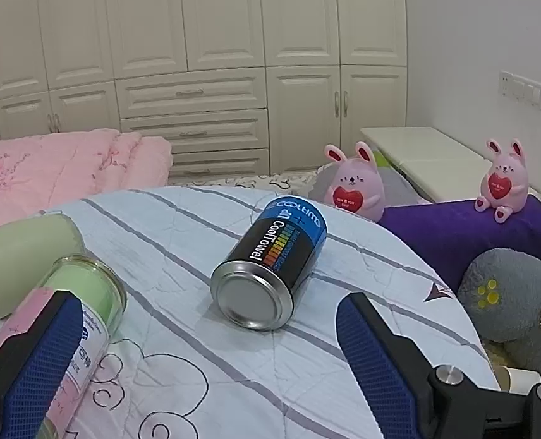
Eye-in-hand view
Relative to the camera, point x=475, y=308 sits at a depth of sixty-six centimetres.
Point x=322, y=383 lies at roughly twenty-four centimetres from the camera.
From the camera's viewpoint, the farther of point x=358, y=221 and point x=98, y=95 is point x=98, y=95.
